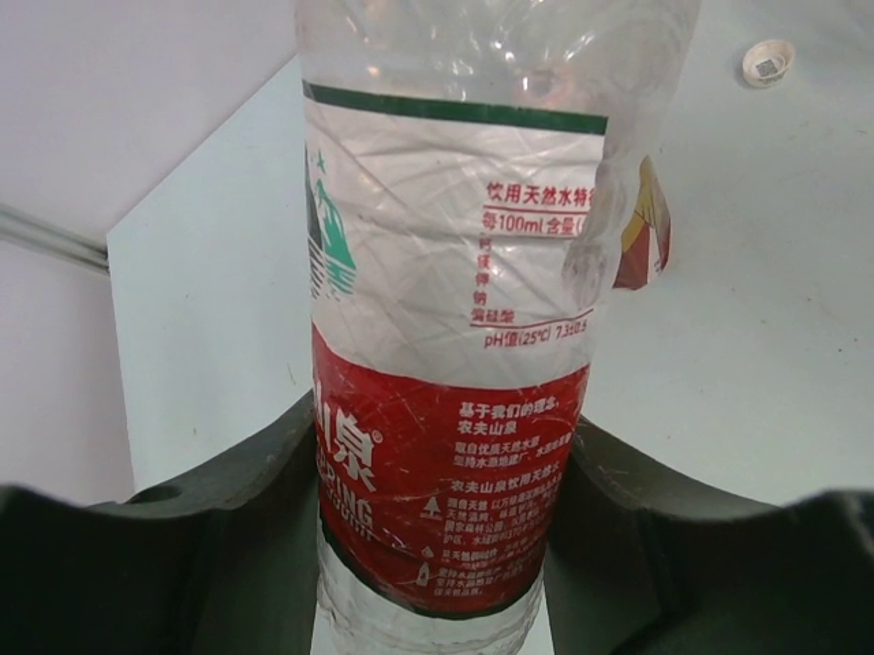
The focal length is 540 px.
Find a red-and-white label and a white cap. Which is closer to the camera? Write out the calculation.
Red-and-white label: pixel (441, 476), depth ≈ 8.4 cm
White cap: pixel (769, 60), depth ≈ 37.4 cm
Compare the depths: 8.4 < 37.4
Closer to the camera: red-and-white label
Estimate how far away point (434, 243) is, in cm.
7.0
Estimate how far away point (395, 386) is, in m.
0.078
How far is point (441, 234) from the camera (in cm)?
6.9
